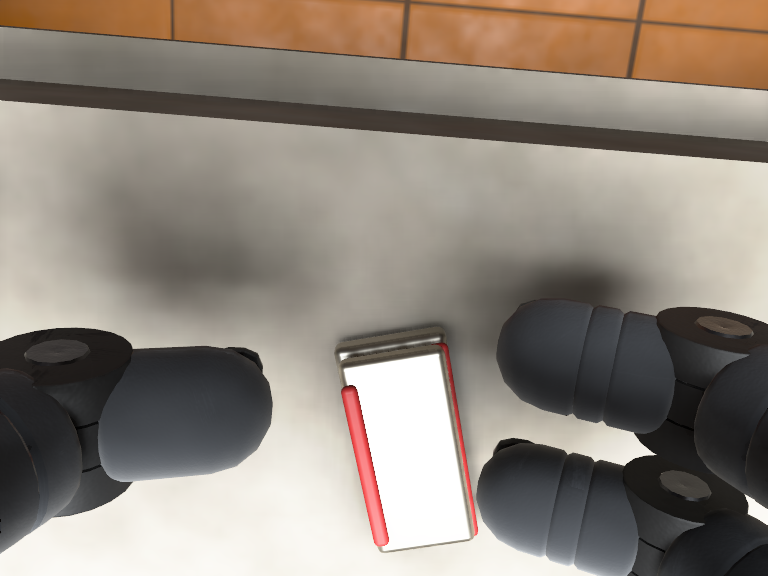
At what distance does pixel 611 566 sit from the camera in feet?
0.41

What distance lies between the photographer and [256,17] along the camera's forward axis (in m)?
0.98

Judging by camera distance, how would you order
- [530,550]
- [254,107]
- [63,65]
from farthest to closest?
[63,65], [254,107], [530,550]

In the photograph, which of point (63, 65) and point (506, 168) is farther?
point (63, 65)

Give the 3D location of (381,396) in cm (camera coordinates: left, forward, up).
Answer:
(0.1, 17.2, -2.6)

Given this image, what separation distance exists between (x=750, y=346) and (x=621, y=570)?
0.150ft

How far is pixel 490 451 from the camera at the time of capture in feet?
0.62

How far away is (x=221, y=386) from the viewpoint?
12.2cm

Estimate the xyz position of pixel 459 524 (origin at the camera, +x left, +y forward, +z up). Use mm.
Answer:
(-19, 184, -61)

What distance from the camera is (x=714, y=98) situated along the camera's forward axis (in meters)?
0.22

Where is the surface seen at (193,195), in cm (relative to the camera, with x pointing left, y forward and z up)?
(4.5, 16.8, 2.2)

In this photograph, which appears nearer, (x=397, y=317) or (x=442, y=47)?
(x=397, y=317)

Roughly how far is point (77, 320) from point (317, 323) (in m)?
0.06

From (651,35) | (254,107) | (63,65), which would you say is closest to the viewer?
(254,107)

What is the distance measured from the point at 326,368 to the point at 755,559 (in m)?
0.10

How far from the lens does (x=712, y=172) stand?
0.543ft

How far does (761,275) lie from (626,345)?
0.08 m

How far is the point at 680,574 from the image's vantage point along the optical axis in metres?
0.12

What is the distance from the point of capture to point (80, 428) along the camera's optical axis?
0.11 metres

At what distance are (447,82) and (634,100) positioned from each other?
0.06 meters

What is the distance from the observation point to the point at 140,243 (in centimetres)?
17.2

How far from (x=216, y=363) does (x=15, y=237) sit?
0.08 meters

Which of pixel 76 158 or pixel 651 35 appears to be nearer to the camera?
pixel 76 158
